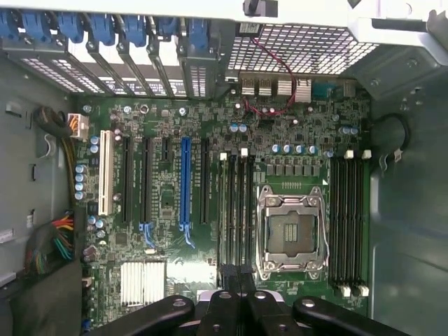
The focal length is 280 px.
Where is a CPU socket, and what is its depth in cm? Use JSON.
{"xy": [291, 237], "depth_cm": 30.6}
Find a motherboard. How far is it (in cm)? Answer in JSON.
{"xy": [192, 188], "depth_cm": 30.2}
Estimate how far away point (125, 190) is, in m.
0.29
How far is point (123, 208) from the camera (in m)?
0.29
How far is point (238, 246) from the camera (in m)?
0.30
